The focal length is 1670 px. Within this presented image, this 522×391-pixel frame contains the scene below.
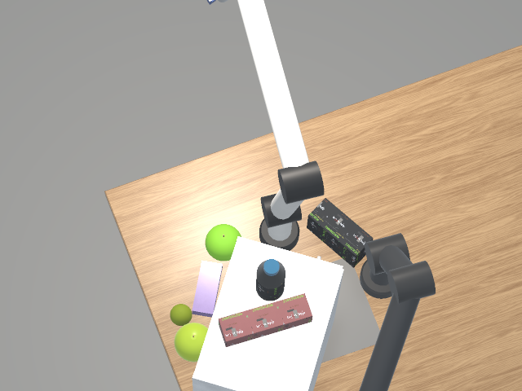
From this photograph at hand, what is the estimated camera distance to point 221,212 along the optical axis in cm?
371.0

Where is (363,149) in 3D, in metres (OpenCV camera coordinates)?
(0.231, -0.104, 3.773)

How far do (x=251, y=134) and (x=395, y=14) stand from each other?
0.558 metres

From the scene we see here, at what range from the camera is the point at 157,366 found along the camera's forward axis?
4354 mm

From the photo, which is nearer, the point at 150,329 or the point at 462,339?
the point at 462,339

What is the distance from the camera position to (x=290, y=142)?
10.380ft

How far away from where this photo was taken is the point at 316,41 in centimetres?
471.5

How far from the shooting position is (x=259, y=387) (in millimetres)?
3221

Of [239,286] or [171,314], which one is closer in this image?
[239,286]

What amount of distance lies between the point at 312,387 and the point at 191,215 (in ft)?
1.658

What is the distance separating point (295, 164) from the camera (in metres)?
3.140

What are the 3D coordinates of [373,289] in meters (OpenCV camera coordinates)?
(0.242, 0.203, 3.611)

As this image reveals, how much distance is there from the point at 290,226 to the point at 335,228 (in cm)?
9.8

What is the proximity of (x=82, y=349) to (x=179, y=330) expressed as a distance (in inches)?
34.68

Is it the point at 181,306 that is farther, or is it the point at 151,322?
the point at 151,322

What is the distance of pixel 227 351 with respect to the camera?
324.7cm

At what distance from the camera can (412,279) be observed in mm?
3304
